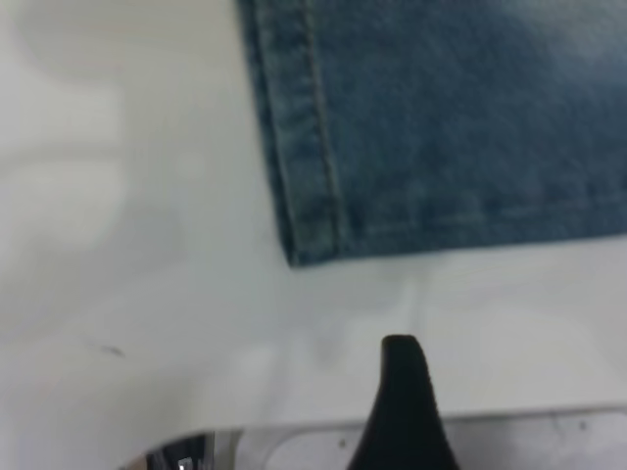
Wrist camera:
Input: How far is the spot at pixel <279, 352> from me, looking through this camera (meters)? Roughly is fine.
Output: approx. 0.21 meters
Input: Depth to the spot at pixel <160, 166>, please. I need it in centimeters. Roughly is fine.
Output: approx. 19 centimeters
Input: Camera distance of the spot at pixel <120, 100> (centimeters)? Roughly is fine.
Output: approx. 19 centimeters
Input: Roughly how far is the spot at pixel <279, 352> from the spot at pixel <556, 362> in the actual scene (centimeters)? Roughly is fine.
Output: approx. 10 centimeters
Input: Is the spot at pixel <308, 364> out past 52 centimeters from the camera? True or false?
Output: false
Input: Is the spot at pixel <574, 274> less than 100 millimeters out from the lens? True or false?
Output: false
